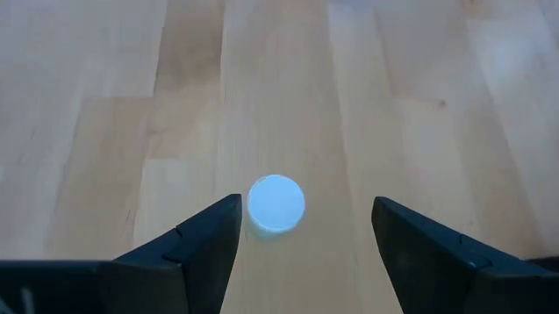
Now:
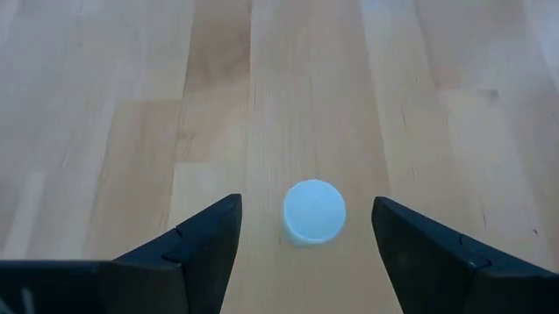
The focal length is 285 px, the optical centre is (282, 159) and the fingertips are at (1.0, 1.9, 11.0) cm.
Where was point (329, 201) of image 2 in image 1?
[290, 194]
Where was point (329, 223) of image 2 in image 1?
[289, 215]
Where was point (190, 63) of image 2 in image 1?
[161, 62]
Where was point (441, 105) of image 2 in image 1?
[396, 112]
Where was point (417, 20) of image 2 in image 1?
[377, 33]
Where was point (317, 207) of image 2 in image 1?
[278, 199]
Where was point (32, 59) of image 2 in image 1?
out of view
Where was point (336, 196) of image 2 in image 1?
[296, 190]
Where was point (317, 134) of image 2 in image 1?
[282, 133]
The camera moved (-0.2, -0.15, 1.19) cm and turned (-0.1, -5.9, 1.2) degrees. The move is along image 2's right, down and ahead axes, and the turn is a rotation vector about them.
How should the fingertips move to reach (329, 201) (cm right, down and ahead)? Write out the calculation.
Same point in image 1: (290, 194)
Lens distortion: small
Without the rotation = (290, 194) rotated by (0.1, 5.9, -1.2) degrees = (320, 193)
Parallax in x = 320 − 329 = -9 px, too small to triangulate
Depth by eye ≈ 11.9 cm
Right of the camera = (x − centre x) × depth / focal length = (329 − 282) × 11.9 / 285 = 2.0 cm
Down from the camera = (y − centre y) × depth / focal length = (201 − 159) × 11.9 / 285 = 1.8 cm
From the fingertips = (right, down, depth) − fingertips = (2.0, 1.8, 11.9) − (1.0, 1.9, 11.0) = (1.0, -0.1, 0.9) cm
Between the fingers? maybe
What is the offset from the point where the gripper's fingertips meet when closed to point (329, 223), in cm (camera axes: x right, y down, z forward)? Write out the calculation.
Same point in image 1: (289, 215)
Lens distortion: small
Without the rotation = (289, 215) rotated by (0.1, 5.9, -1.2) degrees = (320, 214)
Parallax in x = 320 − 329 = -9 px, too small to triangulate
Depth by eye ≈ 11.5 cm
Right of the camera = (x − centre x) × depth / focal length = (329 − 282) × 11.5 / 285 = 1.9 cm
Down from the camera = (y − centre y) × depth / focal length = (223 − 159) × 11.5 / 285 = 2.6 cm
From the fingertips = (right, down, depth) − fingertips = (1.9, 2.6, 11.5) − (1.0, 1.9, 11.0) = (0.9, 0.7, 0.5) cm
Between the fingers? yes
